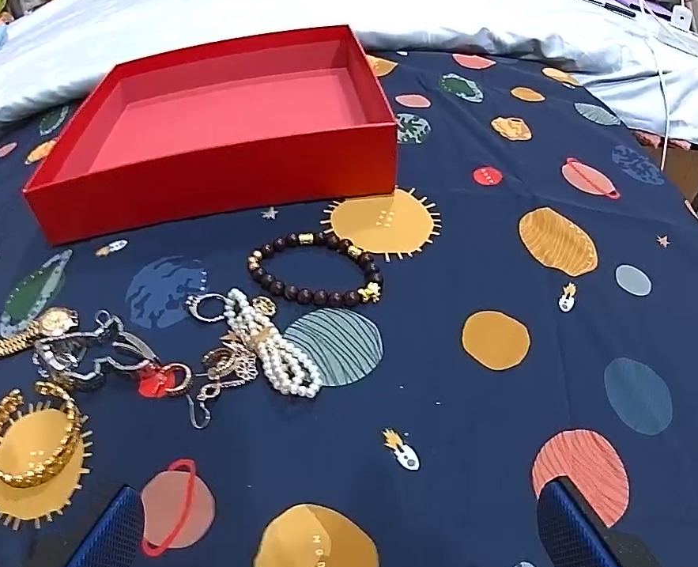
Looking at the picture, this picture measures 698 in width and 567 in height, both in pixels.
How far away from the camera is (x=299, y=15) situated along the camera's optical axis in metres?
0.525

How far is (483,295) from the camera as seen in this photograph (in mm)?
252

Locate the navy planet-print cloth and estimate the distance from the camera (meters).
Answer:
[496, 452], 0.190 meters

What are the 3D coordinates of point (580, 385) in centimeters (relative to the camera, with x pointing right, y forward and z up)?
(11.0, 21.1, -4.5)

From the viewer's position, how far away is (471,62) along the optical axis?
18.88 inches

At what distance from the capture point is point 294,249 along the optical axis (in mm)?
281

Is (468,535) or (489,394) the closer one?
(468,535)

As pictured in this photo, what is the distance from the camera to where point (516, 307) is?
0.804 ft

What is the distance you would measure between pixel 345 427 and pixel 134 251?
7.04 inches

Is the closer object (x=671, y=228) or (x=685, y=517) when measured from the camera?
(x=685, y=517)

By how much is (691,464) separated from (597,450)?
0.053 m

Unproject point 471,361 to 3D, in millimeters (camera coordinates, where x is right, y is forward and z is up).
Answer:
(58, 223, -36)

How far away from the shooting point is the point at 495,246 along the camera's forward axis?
0.910ft

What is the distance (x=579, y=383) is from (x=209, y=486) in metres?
0.174

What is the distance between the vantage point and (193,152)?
0.268 m

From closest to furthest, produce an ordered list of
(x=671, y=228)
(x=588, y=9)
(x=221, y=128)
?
1. (x=671, y=228)
2. (x=221, y=128)
3. (x=588, y=9)

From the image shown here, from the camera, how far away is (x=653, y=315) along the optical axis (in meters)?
0.239

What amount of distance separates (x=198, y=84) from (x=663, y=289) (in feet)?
1.470
